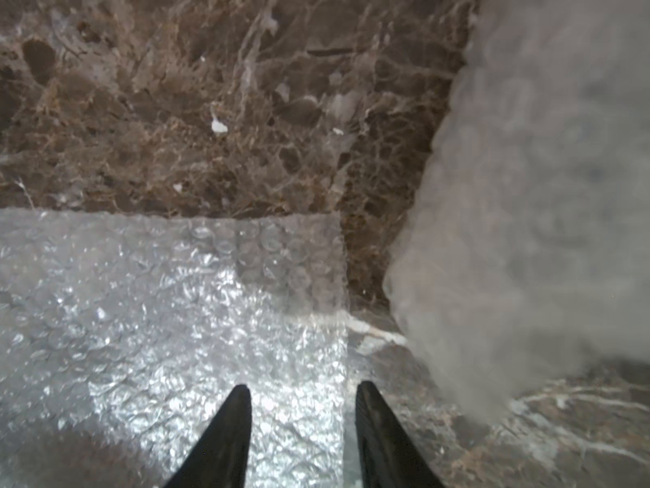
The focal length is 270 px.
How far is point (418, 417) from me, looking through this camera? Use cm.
Looks like 13.2 cm.
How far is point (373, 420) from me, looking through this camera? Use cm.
Looks like 7.7 cm.
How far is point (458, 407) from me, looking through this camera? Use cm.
Looks like 13.0 cm.
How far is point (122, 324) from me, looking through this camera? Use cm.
Looks like 13.2 cm.
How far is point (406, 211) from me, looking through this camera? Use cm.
Looks like 11.4 cm.
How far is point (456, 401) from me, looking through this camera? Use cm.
Looks like 13.0 cm.
